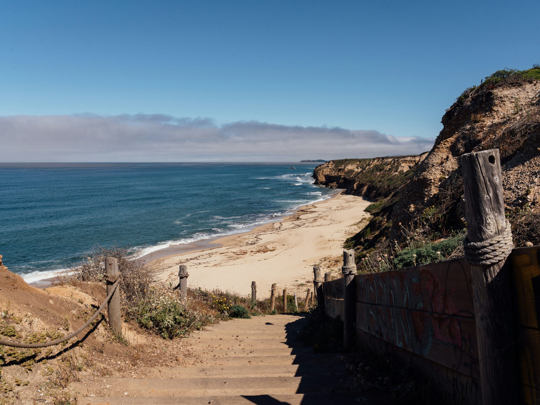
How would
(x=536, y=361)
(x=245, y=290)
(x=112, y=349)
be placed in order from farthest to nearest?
(x=245, y=290) → (x=112, y=349) → (x=536, y=361)

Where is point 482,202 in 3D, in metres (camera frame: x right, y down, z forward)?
(1.36, 0.00, 2.12)

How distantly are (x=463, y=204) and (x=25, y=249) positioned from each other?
32.7 metres

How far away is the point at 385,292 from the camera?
413 cm

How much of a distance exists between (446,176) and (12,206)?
60.1 metres

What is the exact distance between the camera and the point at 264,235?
1276 inches

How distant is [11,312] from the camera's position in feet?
15.0

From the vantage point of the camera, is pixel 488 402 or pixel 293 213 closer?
pixel 488 402

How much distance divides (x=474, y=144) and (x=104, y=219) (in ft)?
134

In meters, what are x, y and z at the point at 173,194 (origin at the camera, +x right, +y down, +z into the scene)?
(-19.67, -1.71, 70.20)

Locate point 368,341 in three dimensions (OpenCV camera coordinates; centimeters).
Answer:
(141, 198, 477)

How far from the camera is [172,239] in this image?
32866 mm

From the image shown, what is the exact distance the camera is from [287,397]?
144 inches

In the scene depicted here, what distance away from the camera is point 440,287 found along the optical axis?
9.60 feet

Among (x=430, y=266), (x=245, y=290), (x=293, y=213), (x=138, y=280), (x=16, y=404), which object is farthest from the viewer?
(x=293, y=213)

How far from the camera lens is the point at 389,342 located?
4019mm

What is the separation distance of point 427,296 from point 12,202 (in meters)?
67.8

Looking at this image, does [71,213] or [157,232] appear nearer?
[157,232]

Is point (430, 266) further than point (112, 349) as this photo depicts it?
No

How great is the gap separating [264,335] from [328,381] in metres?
4.09

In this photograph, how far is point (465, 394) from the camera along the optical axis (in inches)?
105

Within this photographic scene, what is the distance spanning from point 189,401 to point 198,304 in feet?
22.0

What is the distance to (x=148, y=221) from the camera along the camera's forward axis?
133ft
